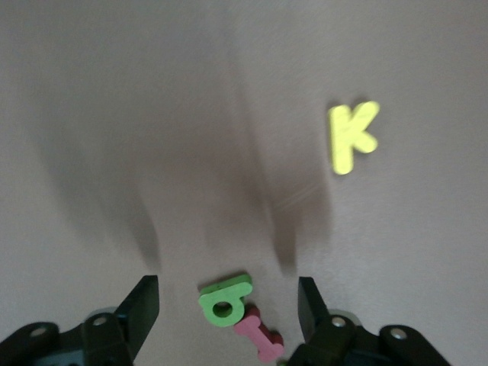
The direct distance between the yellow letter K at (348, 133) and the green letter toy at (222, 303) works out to 0.118m.
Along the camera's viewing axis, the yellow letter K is 0.142m out.
